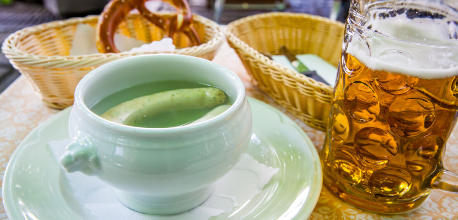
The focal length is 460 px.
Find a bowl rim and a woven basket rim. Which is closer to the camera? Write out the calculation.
Bowl rim: at (158, 130), depth ≈ 32.4 cm
Woven basket rim: at (266, 58), depth ≈ 52.7 cm
Depths: 32.4 < 52.7
Closer to the camera: bowl rim
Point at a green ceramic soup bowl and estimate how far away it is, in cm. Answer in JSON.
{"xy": [158, 150], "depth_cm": 32.7}
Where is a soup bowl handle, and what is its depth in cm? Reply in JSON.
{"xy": [81, 157], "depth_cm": 33.2}
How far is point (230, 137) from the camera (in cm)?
34.7
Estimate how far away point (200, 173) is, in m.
0.341
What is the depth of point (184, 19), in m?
0.637
